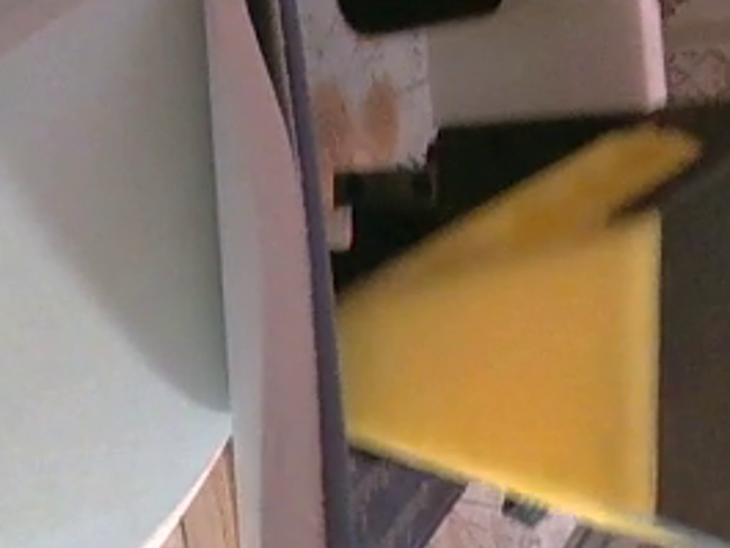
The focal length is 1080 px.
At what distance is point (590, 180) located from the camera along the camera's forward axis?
14.2 cm

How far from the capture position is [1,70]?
10.9 cm

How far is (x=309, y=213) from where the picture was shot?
0.294 feet

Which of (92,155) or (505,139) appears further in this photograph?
(505,139)

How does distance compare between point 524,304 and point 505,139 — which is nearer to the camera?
point 524,304

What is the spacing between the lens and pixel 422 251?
130 millimetres

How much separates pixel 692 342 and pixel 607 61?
86 millimetres

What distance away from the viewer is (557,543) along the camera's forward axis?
1.989ft

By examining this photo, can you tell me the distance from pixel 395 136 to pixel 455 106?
0.155 metres

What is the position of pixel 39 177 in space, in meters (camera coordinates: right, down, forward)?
(-0.035, -0.011, 0.115)

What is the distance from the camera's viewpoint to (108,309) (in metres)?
0.128

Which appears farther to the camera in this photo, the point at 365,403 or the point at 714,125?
the point at 714,125

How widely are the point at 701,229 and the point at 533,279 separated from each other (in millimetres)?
23

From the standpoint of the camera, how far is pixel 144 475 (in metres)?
0.142

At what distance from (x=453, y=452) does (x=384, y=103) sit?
0.820 feet

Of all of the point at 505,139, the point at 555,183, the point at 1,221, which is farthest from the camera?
the point at 505,139

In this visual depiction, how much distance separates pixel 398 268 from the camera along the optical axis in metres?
0.127

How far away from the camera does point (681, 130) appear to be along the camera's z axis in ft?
0.494

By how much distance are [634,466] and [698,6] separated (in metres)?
0.603

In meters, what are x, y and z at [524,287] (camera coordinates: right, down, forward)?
(0.018, 0.002, 0.121)

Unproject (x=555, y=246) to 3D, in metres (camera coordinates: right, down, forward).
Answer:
(0.021, -0.003, 0.122)

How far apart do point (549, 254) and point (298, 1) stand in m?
0.200

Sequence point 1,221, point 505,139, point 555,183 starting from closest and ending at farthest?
1. point 1,221
2. point 555,183
3. point 505,139
